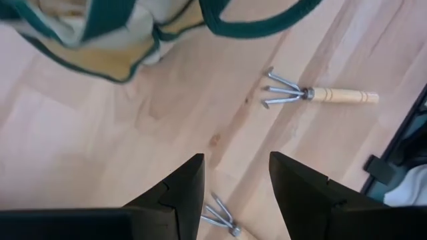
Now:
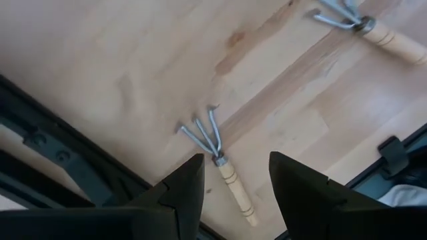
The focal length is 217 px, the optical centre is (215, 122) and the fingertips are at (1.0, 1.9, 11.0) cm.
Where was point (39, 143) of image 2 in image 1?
out of view
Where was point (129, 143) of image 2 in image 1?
out of view
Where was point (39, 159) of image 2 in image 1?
out of view
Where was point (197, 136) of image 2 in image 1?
[211, 217]
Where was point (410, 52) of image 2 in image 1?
[350, 97]
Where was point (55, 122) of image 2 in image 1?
out of view
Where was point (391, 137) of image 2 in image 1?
[370, 156]
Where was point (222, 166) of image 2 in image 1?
[238, 235]
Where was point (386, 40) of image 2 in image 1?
[328, 97]
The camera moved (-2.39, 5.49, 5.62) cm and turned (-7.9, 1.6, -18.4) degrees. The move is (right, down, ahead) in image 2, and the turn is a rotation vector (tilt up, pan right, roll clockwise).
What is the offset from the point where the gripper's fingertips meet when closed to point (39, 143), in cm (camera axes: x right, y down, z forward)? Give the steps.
Match in image 1: out of view, so can't triangulate
Estimated depth ≈ 15.4 cm
Right of the camera ≈ -12.7 cm
Down from the camera ≈ 1.5 cm
From the fingertips = (right, down, depth) − fingertips = (-12.7, 1.5, 15.4) − (1.0, 1.9, 11.0) = (-13.7, -0.4, 4.4) cm
Between the fingers? no
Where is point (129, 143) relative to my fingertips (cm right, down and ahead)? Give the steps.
Match in image 1: out of view, so can't triangulate
Estimated depth ≈ 19.3 cm
Right of the camera = (x − centre x) × depth ÷ focal length = (129 − 215) × 19.3 ÷ 217 = -7.6 cm
Down from the camera = (y − centre y) × depth ÷ focal length = (143 − 122) × 19.3 ÷ 217 = 1.9 cm
From the fingertips = (right, down, depth) − fingertips = (-7.6, 1.9, 19.3) − (1.0, 1.9, 11.0) = (-8.6, 0.0, 8.3) cm
Between the fingers? no
